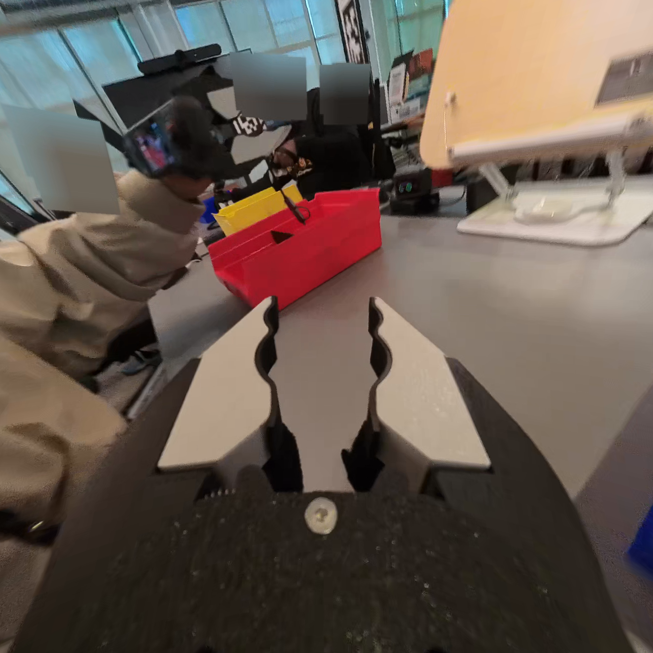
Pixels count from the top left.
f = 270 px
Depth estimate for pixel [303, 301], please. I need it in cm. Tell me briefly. The range from the camera to pixel [303, 301] is 46.6 centimetres.
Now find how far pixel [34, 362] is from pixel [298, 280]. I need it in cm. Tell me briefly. A straight line from pixel [298, 280] to pixel [34, 362] would be 33.0 centimetres long.
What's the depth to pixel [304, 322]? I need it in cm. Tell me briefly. Pixel [304, 322] is at a depth of 41.4 centimetres.
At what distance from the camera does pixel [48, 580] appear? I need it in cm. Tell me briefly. The distance between the lens and pixel [48, 580] is 4.5 centimetres.
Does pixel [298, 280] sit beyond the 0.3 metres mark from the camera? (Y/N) Y
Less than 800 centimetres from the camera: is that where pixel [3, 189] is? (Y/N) Y
